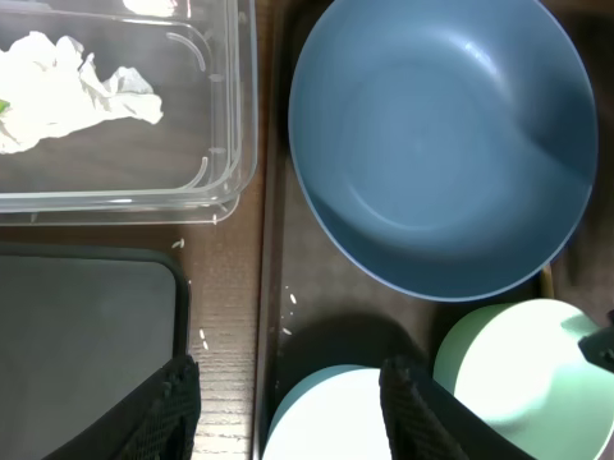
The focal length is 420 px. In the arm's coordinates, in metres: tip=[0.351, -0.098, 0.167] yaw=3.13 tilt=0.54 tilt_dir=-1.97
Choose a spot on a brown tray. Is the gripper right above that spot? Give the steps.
Brown tray: at (346, 323)
Where the gripper would land: (226, 293)
Gap right in the picture ≈ 0.079 m
Gap up in the picture ≈ -0.021 m
Picture right, in the arm's axes = (cos(yaw), sin(yaw)) = (cos(3.13), sin(3.13)) = (-1.000, 0.012)
Picture up, in the arm's axes = (-sin(yaw), cos(yaw)) = (-0.012, -1.000)
Move = gap right · picture right + gap up · picture up = 0.079 · (-1.000, 0.012) + (-0.021) · (-0.012, -1.000) = (-0.079, 0.022) m
Goal = tip + move = (0.351, -0.098) + (-0.079, 0.022) = (0.272, -0.076) m
Distance to move = √((-0.079)² + 0.022²) = 0.082 m
Lined up (within 0.02 m)? 0.082 ≥ 0.02, so no
